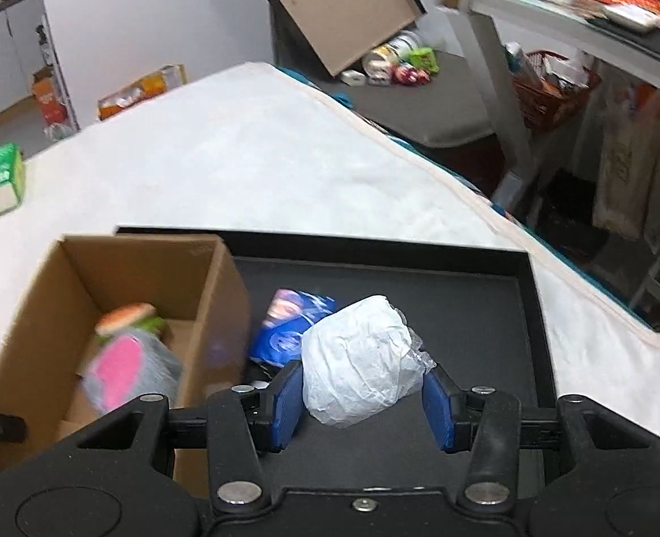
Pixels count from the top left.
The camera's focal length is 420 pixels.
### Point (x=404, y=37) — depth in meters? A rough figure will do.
0.77 m

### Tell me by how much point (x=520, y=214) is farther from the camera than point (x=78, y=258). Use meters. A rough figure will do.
0.41 m

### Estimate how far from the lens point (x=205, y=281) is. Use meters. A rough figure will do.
0.28 m

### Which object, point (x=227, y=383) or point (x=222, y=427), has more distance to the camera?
point (x=227, y=383)

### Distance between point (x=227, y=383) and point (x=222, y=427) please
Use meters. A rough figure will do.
0.18 m

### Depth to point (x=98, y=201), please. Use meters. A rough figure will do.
0.48 m

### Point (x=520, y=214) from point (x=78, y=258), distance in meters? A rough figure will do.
0.68 m

